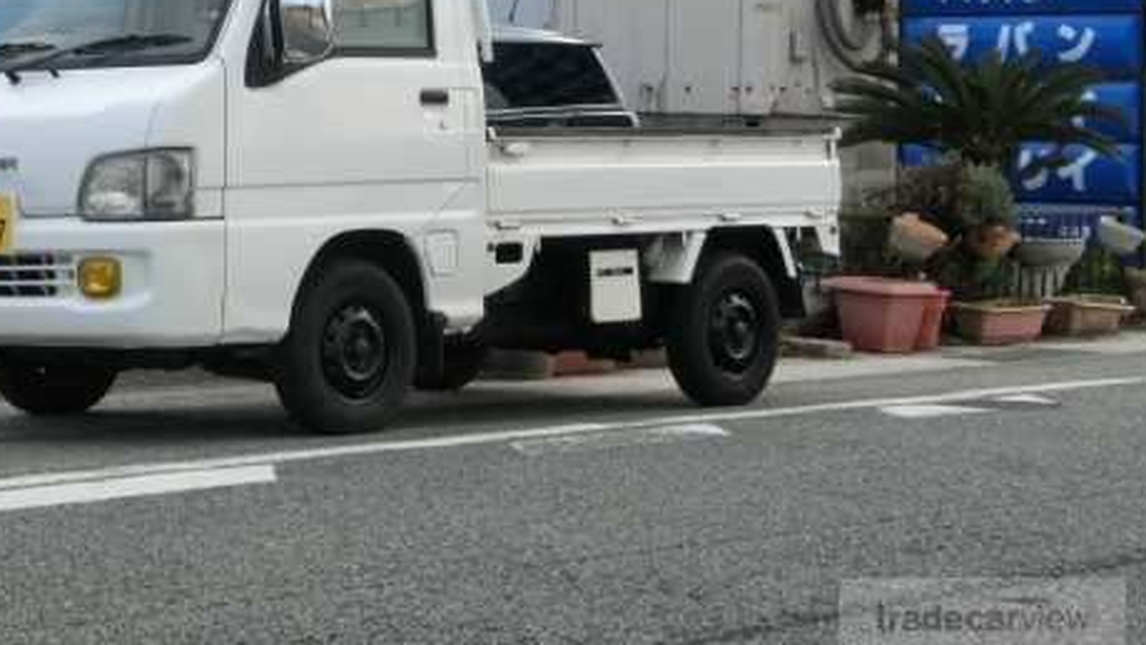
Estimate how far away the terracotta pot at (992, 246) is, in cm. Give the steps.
Endpoints: (965, 240), (1019, 240)
Actual span: about 36.5 cm
Span in the image = 1019 - 965 = 54 px
Focal length: about 2600 px
Distance from the camera = focal length * actual span / span in the image = 2600 * 36.5 / 54 = 1757.4 cm
